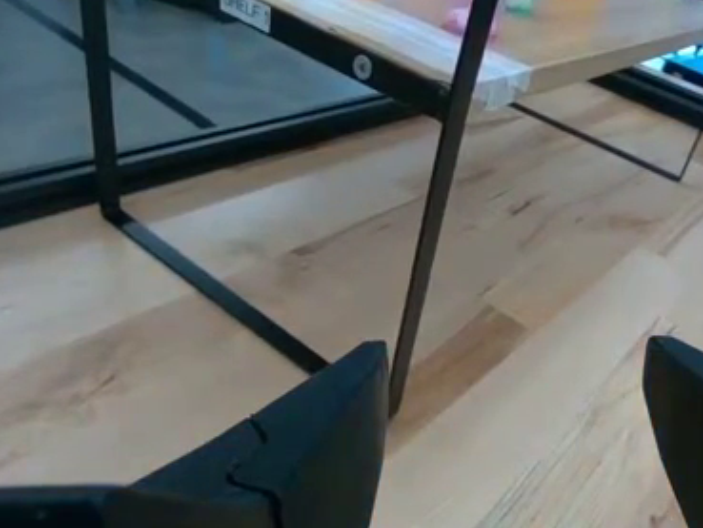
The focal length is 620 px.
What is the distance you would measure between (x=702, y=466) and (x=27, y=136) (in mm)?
2268

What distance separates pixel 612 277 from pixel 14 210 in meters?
0.340

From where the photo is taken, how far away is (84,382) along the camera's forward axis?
268 mm

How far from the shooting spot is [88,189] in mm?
368

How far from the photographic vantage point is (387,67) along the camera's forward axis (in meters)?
0.173

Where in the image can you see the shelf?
(416, 44)

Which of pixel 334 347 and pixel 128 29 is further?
pixel 128 29

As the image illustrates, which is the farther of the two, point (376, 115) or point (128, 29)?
point (128, 29)

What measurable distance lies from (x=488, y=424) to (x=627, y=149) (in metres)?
0.396

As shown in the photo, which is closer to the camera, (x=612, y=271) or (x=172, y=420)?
(x=172, y=420)

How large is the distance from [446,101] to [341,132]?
0.332 meters

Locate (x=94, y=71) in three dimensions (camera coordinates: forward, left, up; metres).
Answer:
(0.318, 0.120, 0.092)

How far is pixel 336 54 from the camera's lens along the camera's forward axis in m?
0.188

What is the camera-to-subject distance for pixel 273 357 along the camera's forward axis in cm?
29.0

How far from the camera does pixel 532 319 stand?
0.332 m

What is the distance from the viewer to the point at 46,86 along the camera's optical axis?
2352mm

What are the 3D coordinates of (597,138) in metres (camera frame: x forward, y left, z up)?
(0.566, -0.238, 0.122)

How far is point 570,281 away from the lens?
367mm
